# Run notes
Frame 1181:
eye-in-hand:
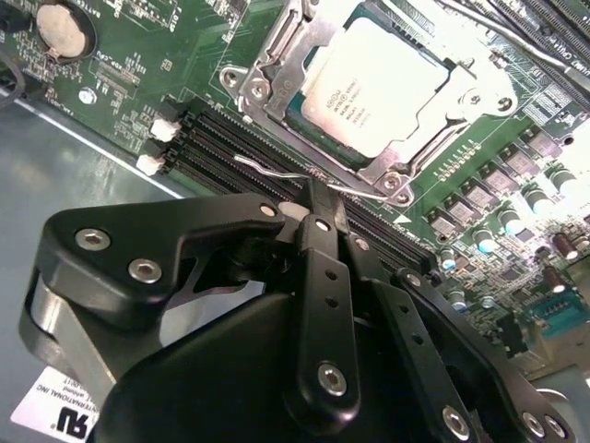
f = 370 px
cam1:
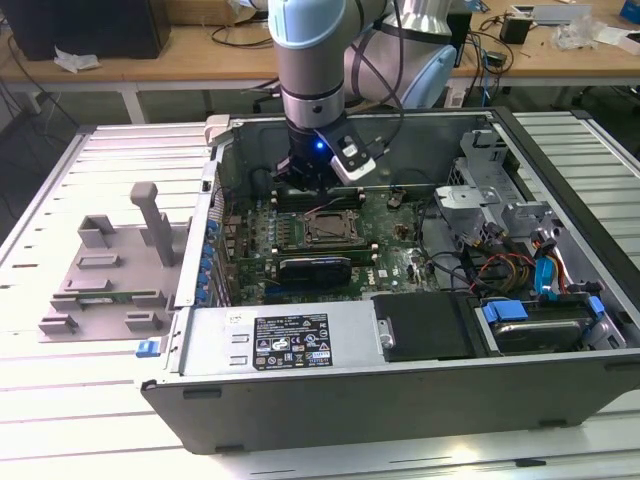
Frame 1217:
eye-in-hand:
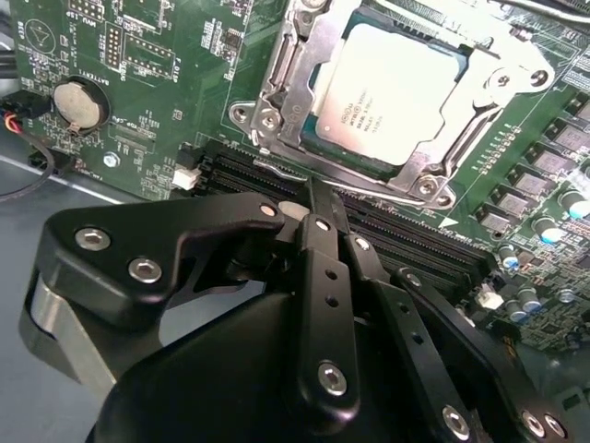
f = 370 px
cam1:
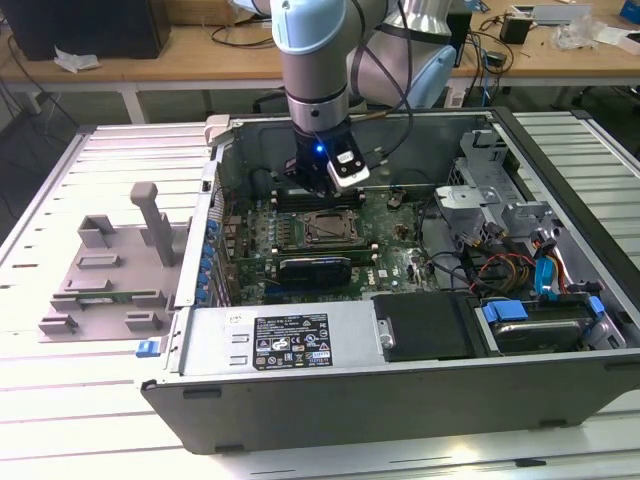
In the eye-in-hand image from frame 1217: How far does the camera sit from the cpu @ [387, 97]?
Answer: 13 cm
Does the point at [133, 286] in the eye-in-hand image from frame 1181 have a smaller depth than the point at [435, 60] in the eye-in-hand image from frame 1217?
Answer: yep
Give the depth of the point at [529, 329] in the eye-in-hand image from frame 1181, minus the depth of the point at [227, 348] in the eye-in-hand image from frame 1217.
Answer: 13 cm
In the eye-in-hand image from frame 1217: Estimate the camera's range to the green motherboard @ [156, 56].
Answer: 14 cm
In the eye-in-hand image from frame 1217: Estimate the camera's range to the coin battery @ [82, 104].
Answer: 15 cm
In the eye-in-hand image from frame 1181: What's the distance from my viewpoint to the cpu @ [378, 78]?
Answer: 14 cm
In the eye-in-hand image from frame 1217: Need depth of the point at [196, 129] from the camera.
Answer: 16 cm
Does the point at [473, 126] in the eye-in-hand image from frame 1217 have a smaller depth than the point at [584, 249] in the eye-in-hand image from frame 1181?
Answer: yep
